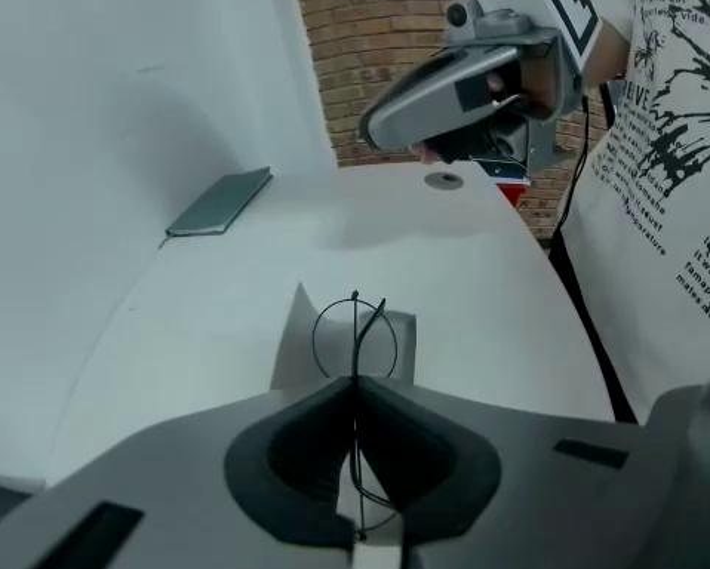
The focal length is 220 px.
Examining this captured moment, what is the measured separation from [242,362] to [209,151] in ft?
1.763

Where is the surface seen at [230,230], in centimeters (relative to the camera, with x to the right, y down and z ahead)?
(-21.4, -9.1, 34.9)

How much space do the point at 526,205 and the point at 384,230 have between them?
121.7 centimetres

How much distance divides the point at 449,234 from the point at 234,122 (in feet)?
2.217

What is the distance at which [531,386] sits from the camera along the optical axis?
15.2cm

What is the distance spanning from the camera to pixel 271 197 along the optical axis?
0.402m

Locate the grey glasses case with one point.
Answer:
(295,345)

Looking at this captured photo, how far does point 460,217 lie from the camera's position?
11.75 inches

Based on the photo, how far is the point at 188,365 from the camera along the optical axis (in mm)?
202

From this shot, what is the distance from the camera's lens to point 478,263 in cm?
24.3

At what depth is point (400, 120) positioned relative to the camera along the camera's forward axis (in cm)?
11.4

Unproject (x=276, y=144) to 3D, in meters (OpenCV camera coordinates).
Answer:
(-0.289, -0.512, 0.708)

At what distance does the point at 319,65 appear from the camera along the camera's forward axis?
641mm

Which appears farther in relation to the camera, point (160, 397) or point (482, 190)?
point (482, 190)

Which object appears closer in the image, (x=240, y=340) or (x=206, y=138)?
(x=240, y=340)

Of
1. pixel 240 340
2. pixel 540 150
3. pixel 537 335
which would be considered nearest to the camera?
pixel 540 150

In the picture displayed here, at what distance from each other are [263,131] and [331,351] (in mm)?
819

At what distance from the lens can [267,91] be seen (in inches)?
21.93
